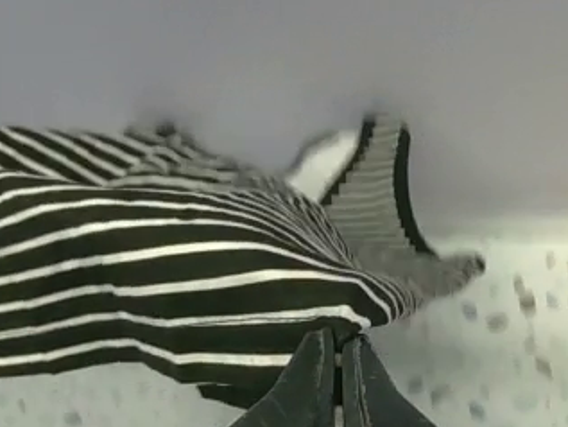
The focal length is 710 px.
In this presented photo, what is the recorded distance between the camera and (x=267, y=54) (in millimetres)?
580

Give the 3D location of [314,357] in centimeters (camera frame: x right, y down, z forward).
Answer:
(0.5, 2.5, 12.2)

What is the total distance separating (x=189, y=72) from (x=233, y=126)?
6.7 centimetres

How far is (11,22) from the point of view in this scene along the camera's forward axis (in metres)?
0.63

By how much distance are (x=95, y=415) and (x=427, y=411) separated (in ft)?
1.05

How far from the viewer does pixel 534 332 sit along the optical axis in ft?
1.86

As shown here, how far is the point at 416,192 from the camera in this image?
66.6 cm

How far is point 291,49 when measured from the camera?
1.870ft

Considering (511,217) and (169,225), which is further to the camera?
(511,217)

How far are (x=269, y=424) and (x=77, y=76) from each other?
0.62 meters

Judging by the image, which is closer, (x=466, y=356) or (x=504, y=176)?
(x=466, y=356)

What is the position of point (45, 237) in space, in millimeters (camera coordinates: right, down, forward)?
(-71, 8, 217)

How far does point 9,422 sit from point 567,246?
561mm

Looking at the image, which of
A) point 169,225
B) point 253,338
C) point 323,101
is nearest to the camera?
point 253,338

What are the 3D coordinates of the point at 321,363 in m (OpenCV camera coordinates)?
(0.007, 0.026, 0.120)

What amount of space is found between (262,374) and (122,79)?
0.53 meters

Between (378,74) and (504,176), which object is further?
(504,176)

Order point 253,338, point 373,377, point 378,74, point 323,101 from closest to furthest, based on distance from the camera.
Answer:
point 373,377
point 253,338
point 378,74
point 323,101

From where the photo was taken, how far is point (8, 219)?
224 mm

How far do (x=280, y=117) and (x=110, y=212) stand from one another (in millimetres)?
435

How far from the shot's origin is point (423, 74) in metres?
0.55

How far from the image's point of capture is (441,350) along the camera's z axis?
0.59 m

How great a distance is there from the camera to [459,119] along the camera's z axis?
0.58 metres
